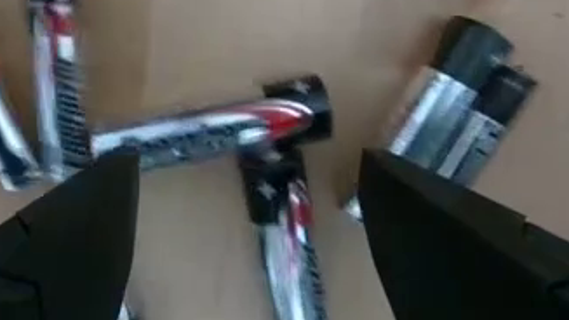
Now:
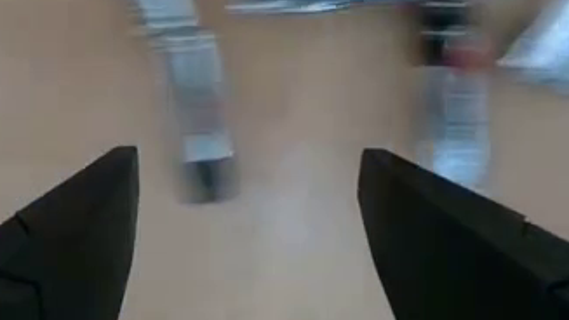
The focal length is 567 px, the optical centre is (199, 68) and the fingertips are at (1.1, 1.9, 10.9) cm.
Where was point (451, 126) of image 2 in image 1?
[294, 288]
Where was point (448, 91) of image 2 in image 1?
[285, 251]
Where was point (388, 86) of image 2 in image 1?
[231, 245]
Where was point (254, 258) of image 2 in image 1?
out of view
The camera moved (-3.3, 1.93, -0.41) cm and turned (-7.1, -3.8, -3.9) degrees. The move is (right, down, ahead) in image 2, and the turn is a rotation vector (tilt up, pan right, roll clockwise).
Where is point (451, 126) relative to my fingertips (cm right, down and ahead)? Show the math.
Match in image 1: (294, 288)
Lens distortion: small
With the camera's turn undone = (294, 288) rotated by (7.1, 3.8, 3.9) degrees = (316, 220)
Shift in x = 316 − 451 = -135 px
Pixels from centre = 316 − 199 = 117 px
Depth = (focal length × move right − pixels from centre × move ahead) / shift = (567 × (-3.3) − 117 × (-0.41)) / (-135) = (-1871.1 − (-47.97)) / (-135) = -1823.13 / (-135) = 13.5 cm
Right of the camera = (x − centre x) × depth / focal length = (451 − 199) × 13.5 / 567 = 6.0 cm
Down from the camera = (y − centre y) × depth / focal length = (126 − 68) × 13.5 / 567 = 1.4 cm
Offset = (right, down, depth) − fingertips = (6.0, 1.4, 13.5) − (1.1, 1.9, 10.9) = (4.9, -0.5, 2.6) cm
Between the fingers? no
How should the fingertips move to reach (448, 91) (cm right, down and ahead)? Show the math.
Match in image 1: (285, 251)
Lens distortion: small
With the camera's turn undone = (285, 251) rotated by (7.1, 3.8, 3.9) degrees = (310, 184)
Shift in x = 310 − 448 = -138 px
Pixels from centre = 310 − 199 = 111 px
Depth = (focal length × move right − pixels from centre × move ahead) / shift = (567 × (-3.3) − 111 × (-0.41)) / (-138) = (-1871.1 − (-45.51)) / (-138) = -1825.59 / (-138) = 13.2 cm
Right of the camera = (x − centre x) × depth / focal length = (448 − 199) × 13.2 / 567 = 5.8 cm
Down from the camera = (y − centre y) × depth / focal length = (91 − 68) × 13.2 / 567 = 0.5 cm
Offset = (right, down, depth) − fingertips = (5.8, 0.5, 13.2) − (1.1, 1.9, 10.9) = (4.7, -1.4, 2.3) cm
Between the fingers? no
